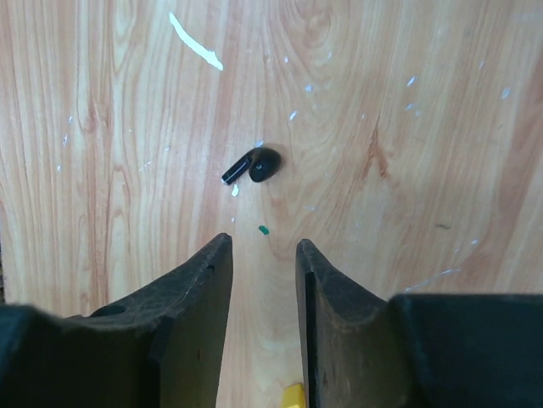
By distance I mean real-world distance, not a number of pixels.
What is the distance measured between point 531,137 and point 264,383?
190mm

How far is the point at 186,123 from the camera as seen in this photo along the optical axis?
0.591ft

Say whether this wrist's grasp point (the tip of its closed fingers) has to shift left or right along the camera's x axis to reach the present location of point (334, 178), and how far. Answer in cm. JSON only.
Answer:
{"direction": "right", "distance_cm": 3.4}

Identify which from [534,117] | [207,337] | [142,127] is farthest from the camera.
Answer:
[142,127]

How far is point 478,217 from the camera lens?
171 millimetres

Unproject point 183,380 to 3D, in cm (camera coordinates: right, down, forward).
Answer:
(-1.8, 3.7, 7.7)

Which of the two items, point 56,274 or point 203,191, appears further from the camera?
point 56,274

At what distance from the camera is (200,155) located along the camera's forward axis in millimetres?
183

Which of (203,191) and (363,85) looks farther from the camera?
(203,191)

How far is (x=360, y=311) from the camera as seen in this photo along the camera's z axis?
0.247 feet

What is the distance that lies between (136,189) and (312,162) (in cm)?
9.4

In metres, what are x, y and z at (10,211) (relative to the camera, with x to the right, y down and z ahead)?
(-0.149, 0.004, 0.209)

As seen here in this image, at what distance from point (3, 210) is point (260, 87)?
0.16m

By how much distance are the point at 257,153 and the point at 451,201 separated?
95 millimetres

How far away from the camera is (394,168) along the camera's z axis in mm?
171

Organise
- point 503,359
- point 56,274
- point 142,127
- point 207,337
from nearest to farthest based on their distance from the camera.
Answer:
1. point 503,359
2. point 207,337
3. point 142,127
4. point 56,274

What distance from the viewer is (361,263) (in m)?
0.19

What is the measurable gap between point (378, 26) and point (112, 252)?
0.588 feet

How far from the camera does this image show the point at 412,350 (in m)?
0.03

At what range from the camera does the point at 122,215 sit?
7.85 inches

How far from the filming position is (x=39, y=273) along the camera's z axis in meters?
0.22

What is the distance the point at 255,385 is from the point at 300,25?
197mm

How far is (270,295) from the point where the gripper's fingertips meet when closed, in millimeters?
60

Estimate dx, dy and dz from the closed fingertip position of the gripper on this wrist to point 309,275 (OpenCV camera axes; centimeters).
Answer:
(1.4, 0.3, -4.8)

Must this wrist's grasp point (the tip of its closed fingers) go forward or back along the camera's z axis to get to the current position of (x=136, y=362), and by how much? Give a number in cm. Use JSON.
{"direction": "back", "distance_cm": 9.7}

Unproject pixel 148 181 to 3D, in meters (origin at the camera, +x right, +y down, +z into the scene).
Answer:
(-0.064, -0.012, 0.192)
